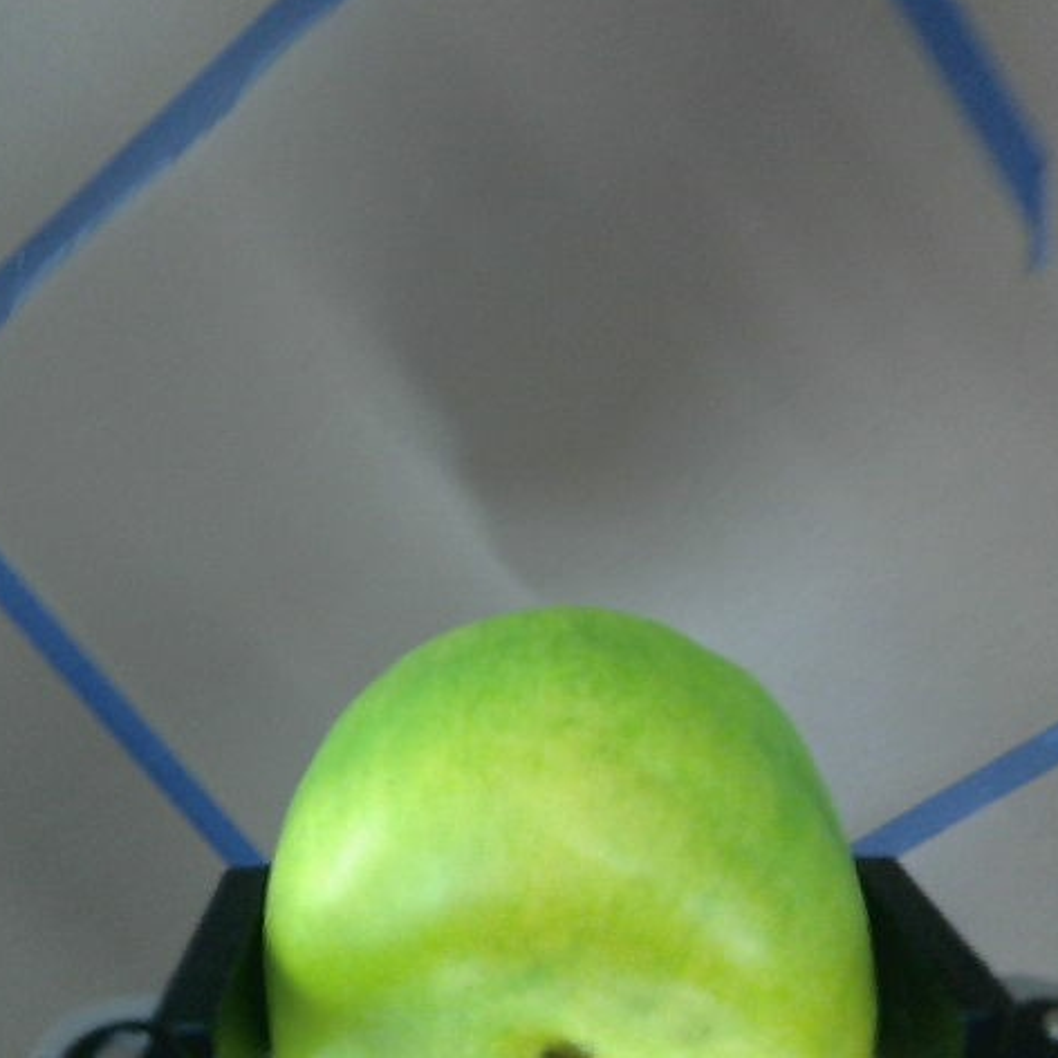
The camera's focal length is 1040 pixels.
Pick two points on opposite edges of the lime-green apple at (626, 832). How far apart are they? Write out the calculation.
True size: about 7.3 cm
Edge pixels: (283, 832), (841, 832)
Apparent size = 841 - 283 = 558 px
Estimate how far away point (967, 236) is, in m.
0.221
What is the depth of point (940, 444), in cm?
23.3
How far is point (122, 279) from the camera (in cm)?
24.0
